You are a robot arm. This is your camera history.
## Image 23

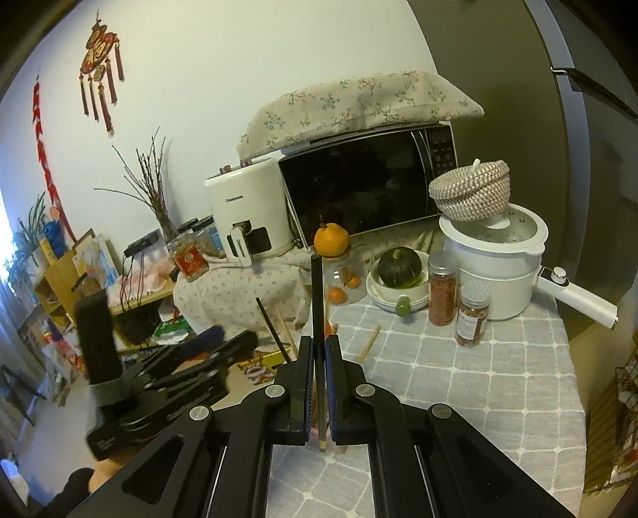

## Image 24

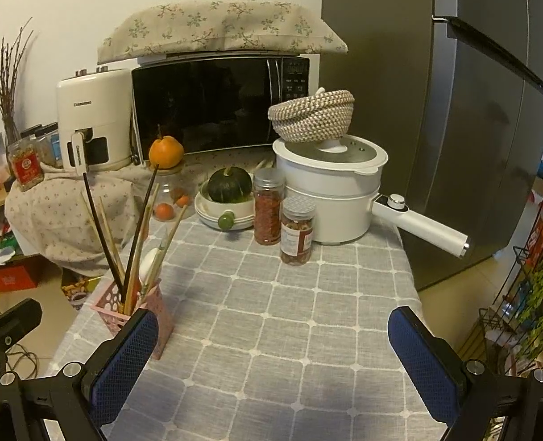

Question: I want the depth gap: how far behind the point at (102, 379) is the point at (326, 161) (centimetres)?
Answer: 42 centimetres

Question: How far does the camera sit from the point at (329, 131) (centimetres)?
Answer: 49 centimetres

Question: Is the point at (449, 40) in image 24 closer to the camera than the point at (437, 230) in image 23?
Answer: yep

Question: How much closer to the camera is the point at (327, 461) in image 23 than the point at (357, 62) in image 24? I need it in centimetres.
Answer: 42 centimetres

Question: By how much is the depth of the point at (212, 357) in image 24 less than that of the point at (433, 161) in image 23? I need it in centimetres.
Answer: 17 centimetres

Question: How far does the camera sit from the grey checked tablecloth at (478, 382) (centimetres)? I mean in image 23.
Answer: 33 centimetres

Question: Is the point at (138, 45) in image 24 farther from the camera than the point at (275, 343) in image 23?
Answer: nope

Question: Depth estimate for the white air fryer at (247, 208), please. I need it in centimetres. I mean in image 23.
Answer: 64 centimetres

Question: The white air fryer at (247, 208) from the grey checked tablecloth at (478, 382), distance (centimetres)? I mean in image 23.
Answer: 68 centimetres

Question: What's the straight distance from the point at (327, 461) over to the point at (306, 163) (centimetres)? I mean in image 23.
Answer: 60 centimetres

